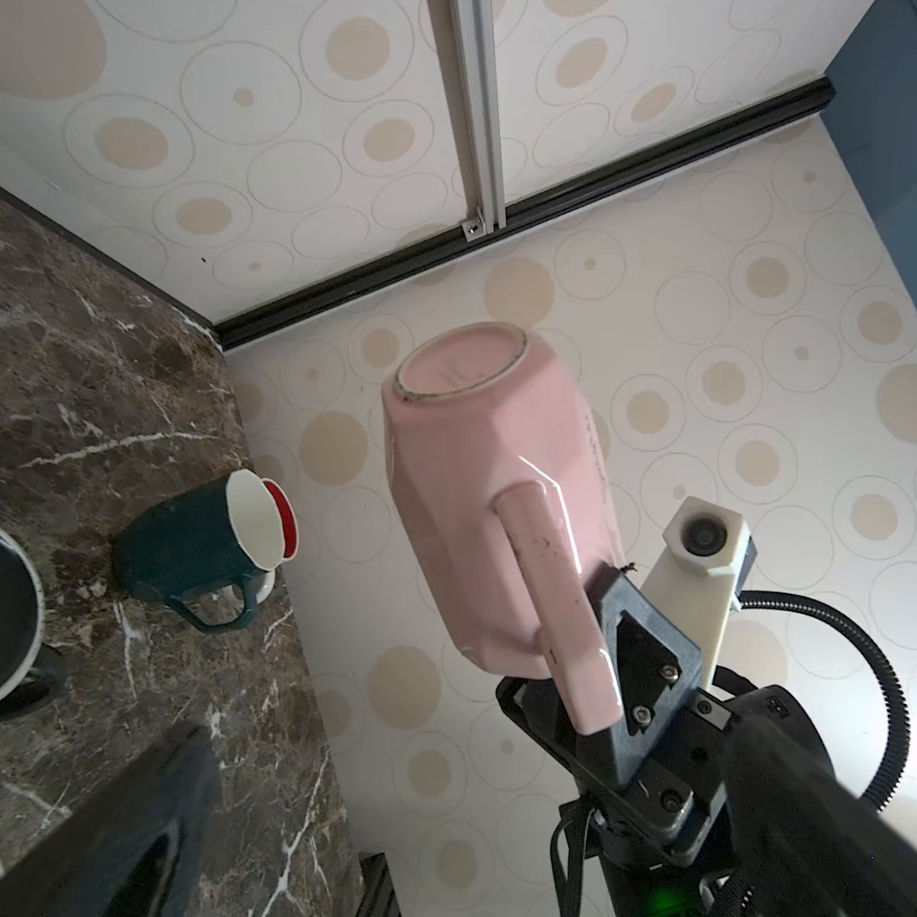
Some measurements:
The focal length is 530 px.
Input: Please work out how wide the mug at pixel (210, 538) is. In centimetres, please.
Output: 10.2 centimetres.
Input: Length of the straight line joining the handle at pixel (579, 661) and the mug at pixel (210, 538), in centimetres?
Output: 34.1 centimetres.
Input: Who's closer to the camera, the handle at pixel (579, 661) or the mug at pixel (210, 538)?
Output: The handle.
